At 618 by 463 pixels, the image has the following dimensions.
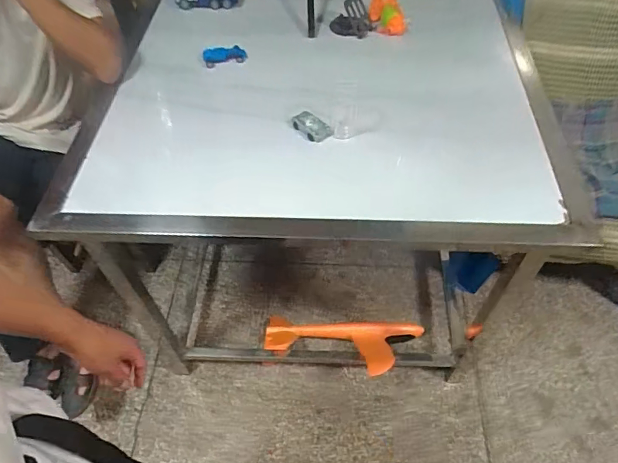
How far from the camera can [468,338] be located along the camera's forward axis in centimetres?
122.0

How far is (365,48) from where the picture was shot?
1.026 m

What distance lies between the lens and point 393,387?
3.979 feet

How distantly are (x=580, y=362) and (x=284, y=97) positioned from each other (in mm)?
1084

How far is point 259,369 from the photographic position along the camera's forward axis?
49.24 inches

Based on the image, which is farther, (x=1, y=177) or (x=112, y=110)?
(x=1, y=177)

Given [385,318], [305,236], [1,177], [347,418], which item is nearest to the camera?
[305,236]

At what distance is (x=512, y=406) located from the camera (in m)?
1.192

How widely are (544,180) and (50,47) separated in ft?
3.395

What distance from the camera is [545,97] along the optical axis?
1.354 meters

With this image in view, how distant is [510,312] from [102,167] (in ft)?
3.845

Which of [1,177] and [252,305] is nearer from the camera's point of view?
[1,177]

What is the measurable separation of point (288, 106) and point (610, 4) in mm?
1004

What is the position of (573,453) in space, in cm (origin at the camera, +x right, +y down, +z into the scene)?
(67.0, 56.2, 111.0)

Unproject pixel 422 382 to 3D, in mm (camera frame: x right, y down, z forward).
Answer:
(312, 415, 1220)

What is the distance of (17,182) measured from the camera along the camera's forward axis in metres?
1.045

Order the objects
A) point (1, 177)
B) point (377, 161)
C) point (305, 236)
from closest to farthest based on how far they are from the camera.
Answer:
point (305, 236) → point (377, 161) → point (1, 177)

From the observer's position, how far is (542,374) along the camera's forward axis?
1.237 metres

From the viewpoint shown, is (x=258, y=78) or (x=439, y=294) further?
(x=439, y=294)

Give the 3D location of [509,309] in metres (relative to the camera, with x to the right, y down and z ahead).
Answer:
(0.603, 0.237, 1.346)

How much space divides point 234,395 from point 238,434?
0.337ft

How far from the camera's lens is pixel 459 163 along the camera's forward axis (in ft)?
2.984

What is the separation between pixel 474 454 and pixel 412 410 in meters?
0.182
